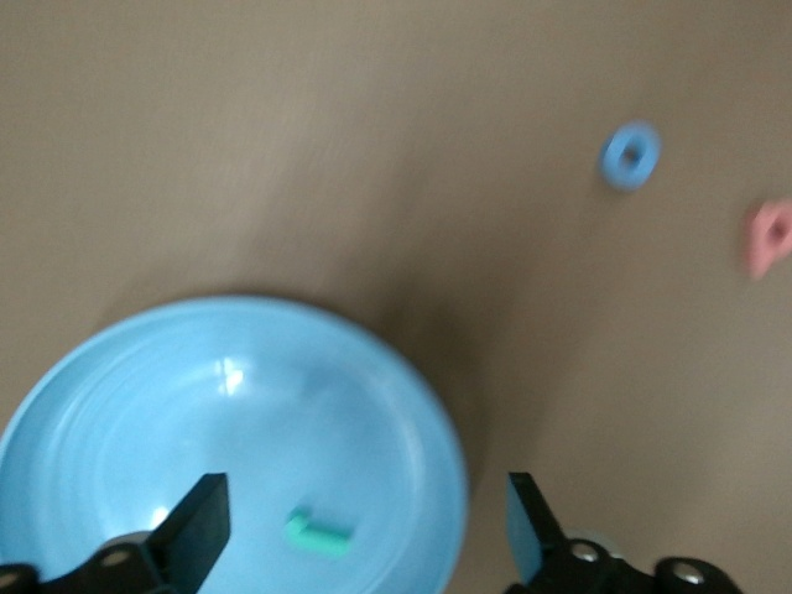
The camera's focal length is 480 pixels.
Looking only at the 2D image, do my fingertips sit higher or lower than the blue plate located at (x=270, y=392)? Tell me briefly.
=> The fingertips are lower in the 2D image.
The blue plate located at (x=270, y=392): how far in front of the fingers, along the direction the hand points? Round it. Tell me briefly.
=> About 5 centimetres, forward only.
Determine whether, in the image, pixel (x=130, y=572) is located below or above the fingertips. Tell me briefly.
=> In the image, pixel (x=130, y=572) is below the fingertips.
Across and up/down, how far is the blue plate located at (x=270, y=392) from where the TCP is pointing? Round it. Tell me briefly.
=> About 5 centimetres left and 2 centimetres up.
